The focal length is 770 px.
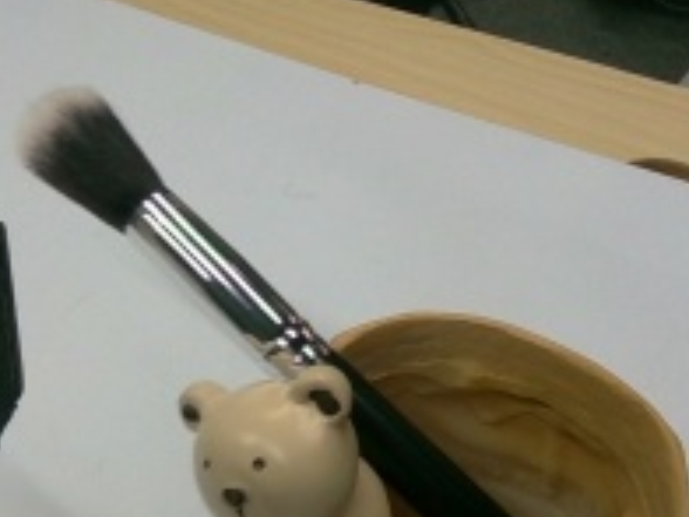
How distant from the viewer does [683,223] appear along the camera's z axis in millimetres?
287

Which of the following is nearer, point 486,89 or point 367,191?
point 367,191

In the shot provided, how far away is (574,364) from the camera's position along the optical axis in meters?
0.153

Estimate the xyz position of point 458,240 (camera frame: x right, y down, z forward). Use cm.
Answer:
(4.3, -0.7, 29.0)

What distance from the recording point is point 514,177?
0.313 metres

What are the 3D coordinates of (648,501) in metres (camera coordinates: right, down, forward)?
(0.056, 0.045, 0.147)

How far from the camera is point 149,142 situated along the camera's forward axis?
352 mm

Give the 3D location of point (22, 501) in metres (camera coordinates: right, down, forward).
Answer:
(-0.095, 0.072, 0.228)

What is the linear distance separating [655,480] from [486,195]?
17.6 centimetres

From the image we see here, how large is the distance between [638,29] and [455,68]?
1394 mm

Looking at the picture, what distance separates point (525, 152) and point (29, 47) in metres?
0.291

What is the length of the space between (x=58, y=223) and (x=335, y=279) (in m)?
0.124

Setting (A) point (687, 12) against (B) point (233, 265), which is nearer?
(B) point (233, 265)

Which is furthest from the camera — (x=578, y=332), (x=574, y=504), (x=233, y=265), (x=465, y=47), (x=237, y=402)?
(x=465, y=47)

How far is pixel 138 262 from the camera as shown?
296mm

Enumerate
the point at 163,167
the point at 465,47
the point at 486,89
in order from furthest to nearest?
the point at 465,47, the point at 486,89, the point at 163,167

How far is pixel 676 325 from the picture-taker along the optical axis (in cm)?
25.5

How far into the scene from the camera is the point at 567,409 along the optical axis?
162 mm

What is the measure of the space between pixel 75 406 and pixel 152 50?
9.10 inches

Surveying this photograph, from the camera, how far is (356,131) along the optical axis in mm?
345

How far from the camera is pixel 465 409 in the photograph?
0.588 feet

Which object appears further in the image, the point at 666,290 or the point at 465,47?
the point at 465,47

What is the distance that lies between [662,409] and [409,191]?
0.416 ft
